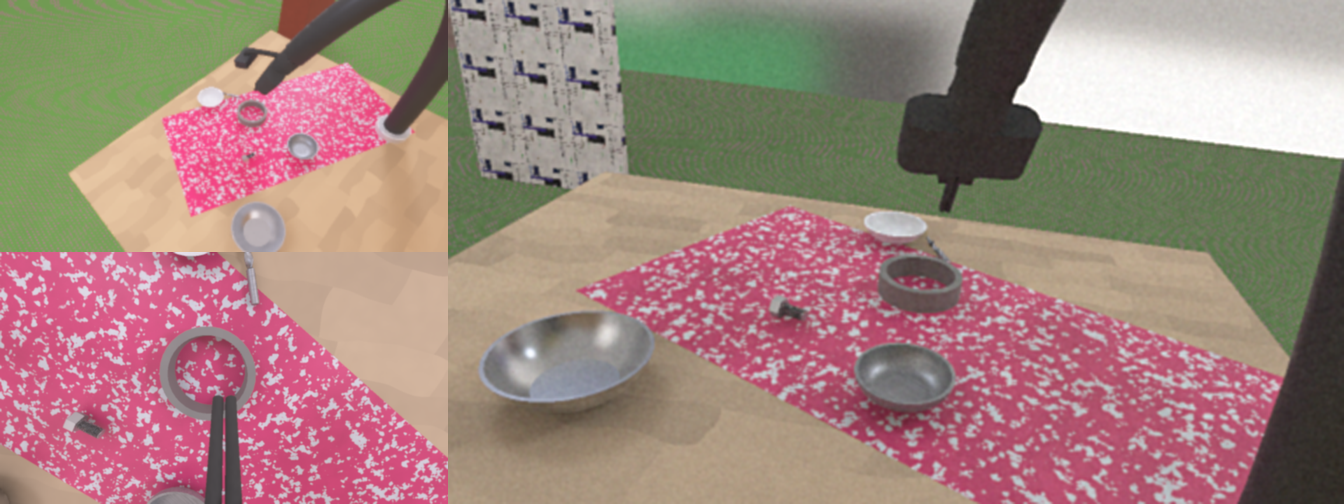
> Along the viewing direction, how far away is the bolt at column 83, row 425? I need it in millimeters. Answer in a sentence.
Its depth is about 188 millimetres.
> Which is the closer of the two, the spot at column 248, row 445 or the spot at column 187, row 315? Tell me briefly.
Should be the spot at column 187, row 315.
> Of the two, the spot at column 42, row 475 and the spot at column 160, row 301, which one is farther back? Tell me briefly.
The spot at column 42, row 475, I'd say.
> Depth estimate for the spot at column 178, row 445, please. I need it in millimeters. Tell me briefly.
Approximately 207 millimetres.
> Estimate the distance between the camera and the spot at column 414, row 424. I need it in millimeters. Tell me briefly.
Close to 197 millimetres.
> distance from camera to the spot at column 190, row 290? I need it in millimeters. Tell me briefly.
Around 169 millimetres.
